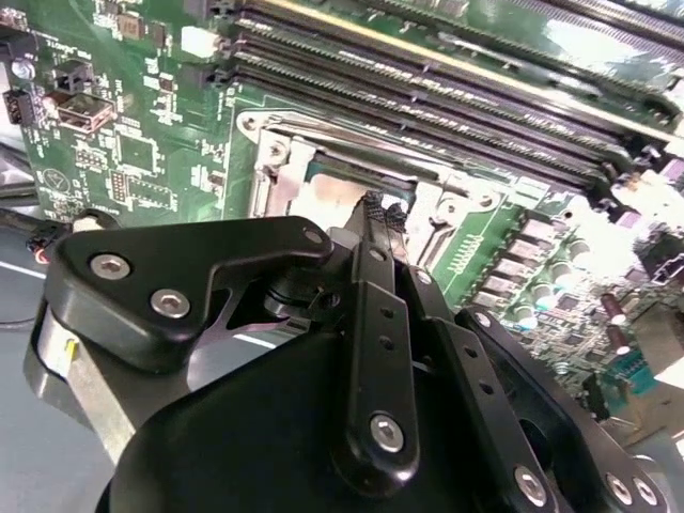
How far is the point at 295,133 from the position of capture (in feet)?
0.506

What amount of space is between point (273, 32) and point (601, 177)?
12.0 centimetres

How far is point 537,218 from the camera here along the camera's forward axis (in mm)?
159

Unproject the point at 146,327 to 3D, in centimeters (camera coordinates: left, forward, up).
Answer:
(3.0, 6.7, -1.2)

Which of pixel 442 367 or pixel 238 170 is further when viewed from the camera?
pixel 238 170

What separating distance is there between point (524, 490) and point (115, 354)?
6.8 centimetres

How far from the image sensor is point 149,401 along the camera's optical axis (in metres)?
0.067

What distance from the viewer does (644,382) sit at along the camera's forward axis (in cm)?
20.0

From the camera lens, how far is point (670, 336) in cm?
16.9

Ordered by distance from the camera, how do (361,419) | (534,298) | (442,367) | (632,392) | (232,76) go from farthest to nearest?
(632,392)
(534,298)
(232,76)
(442,367)
(361,419)

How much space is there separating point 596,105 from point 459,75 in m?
0.042

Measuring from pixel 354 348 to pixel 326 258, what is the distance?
0.039 metres

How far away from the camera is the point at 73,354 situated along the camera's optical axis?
0.072m

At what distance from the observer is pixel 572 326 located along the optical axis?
0.651 feet

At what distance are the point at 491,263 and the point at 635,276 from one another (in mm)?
58

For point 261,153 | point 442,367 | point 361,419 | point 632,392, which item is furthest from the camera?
point 632,392

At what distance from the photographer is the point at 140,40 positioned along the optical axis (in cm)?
14.5

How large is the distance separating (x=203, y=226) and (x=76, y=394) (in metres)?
0.041

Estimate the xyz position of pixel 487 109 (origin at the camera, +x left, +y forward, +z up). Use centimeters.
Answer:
(-4.9, 14.0, 4.8)

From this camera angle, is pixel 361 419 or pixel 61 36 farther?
pixel 61 36

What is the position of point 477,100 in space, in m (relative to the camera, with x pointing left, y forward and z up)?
(-0.045, 0.139, 0.050)

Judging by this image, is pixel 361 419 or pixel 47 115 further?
pixel 47 115

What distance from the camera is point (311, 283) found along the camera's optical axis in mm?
108
